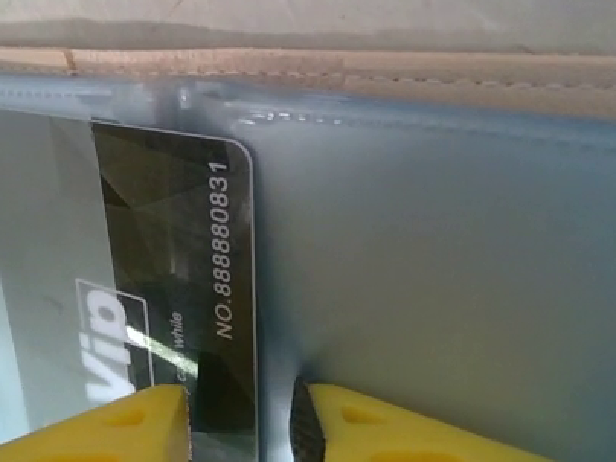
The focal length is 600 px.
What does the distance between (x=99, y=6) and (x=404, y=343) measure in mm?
67

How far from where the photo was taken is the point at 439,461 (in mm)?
74

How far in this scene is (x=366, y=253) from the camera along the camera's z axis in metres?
0.080

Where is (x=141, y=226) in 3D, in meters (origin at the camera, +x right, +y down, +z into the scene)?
(-0.025, -0.001, 0.088)

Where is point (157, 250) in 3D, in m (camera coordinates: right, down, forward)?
(-0.022, 0.003, 0.088)

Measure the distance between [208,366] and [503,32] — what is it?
6.2cm

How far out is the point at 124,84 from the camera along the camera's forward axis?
8.8 centimetres

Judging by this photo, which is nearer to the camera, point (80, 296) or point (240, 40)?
point (240, 40)

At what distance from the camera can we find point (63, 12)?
0.090 meters

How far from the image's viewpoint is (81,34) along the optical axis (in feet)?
0.295

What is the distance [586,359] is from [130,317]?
0.212 feet

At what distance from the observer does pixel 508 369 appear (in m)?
0.083

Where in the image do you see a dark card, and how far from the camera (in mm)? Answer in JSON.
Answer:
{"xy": [119, 234], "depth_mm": 90}

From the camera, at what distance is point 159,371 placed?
0.097 meters

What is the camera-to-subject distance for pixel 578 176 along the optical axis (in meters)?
0.071

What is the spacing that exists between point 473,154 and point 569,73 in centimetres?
1.4
